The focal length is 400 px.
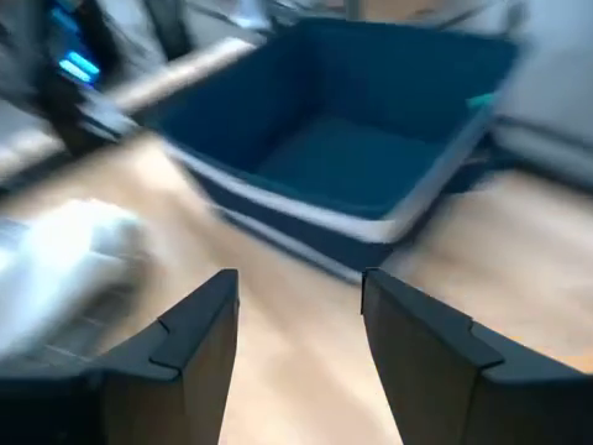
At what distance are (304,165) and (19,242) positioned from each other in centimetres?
33.0

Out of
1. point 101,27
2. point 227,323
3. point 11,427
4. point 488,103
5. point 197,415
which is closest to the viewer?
point 11,427

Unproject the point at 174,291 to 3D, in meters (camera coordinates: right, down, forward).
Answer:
(-0.127, 0.071, 0.404)

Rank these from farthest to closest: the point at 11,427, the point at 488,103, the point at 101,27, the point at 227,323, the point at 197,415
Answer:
the point at 101,27 > the point at 488,103 > the point at 227,323 > the point at 197,415 > the point at 11,427

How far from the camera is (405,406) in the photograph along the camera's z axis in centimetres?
8.3

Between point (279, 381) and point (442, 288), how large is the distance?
0.547 feet

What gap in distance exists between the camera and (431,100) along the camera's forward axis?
46.6 centimetres

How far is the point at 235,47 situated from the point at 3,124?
1.975 metres

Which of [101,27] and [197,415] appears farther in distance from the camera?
[101,27]

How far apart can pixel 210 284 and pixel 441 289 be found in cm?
31.7

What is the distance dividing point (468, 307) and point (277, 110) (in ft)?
1.079

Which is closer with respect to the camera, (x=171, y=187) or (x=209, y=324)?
(x=209, y=324)

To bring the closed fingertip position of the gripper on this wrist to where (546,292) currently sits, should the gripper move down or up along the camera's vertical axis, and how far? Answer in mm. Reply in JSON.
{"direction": "down", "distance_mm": 41}

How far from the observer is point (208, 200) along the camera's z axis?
47.4 cm

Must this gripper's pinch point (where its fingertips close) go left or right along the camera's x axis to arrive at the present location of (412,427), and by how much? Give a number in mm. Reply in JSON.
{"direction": "right", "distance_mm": 21}

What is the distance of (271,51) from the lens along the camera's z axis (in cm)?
49.4

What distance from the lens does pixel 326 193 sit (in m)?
0.469

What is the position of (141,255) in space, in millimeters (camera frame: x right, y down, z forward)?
(-178, 37, 442)

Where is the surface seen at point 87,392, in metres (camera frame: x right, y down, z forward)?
(-0.017, 0.014, 0.032)

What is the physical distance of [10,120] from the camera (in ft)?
6.836

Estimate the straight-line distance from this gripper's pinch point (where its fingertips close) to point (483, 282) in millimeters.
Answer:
307

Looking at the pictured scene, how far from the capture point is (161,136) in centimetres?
38.9

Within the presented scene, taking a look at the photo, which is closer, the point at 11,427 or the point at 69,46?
the point at 11,427

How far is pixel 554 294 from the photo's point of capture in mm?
350

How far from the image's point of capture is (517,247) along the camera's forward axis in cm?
38.9

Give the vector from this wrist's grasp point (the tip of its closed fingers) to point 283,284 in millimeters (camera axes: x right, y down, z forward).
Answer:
(-16, 43, 283)

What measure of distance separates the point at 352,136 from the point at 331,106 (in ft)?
0.230
